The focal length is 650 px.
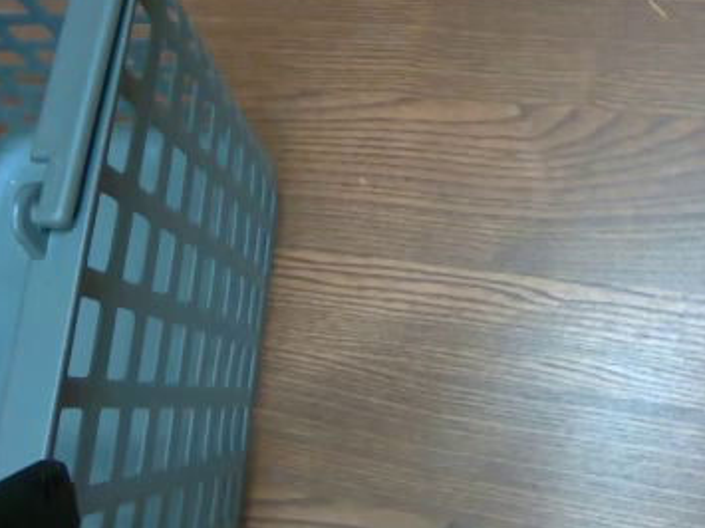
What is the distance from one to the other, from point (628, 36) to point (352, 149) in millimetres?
213

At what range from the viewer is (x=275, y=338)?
456 millimetres

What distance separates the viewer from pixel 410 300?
1.439 ft

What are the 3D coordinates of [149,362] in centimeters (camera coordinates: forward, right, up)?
(29.2, -8.8, -4.3)

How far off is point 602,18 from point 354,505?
380 millimetres

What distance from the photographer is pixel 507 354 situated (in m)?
0.41

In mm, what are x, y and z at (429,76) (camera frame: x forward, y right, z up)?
(472, 58, 138)

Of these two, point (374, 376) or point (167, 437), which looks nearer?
point (167, 437)

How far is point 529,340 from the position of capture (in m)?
0.41

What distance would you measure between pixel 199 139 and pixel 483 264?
0.673 feet

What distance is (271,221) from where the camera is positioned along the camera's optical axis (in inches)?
17.70

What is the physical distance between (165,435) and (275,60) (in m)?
0.31

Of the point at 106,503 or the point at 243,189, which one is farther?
the point at 243,189

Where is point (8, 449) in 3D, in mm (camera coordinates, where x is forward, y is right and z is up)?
(186, -95, -52)

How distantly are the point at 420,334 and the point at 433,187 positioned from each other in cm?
10.4

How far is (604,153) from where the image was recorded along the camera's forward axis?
0.43 m

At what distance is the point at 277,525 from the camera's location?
428 millimetres

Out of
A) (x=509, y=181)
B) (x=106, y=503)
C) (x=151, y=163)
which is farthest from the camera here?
(x=509, y=181)

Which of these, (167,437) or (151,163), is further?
(167,437)

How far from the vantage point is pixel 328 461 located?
428 mm

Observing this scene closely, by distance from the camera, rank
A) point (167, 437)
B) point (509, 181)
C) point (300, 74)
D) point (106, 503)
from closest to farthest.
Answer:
1. point (106, 503)
2. point (167, 437)
3. point (509, 181)
4. point (300, 74)

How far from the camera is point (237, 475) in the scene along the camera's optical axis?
1.337 ft

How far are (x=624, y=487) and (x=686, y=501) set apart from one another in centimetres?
3.7
